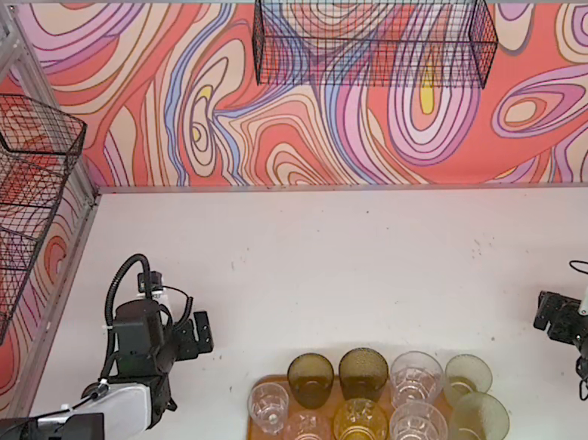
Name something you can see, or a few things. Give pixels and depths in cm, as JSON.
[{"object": "yellow glass", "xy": [360, 426], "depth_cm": 87.9}, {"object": "tall pale green glass", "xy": [478, 423], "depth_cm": 87.6}]
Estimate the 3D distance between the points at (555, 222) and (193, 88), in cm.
79.3
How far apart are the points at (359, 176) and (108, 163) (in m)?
0.56
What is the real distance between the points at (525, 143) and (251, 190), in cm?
61.3
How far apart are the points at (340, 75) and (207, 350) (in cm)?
57.3
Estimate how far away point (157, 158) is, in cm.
120.2
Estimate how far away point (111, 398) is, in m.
0.59
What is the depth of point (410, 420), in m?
0.83
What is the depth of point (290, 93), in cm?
109.0
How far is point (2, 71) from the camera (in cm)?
89.2
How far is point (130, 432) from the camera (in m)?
0.62
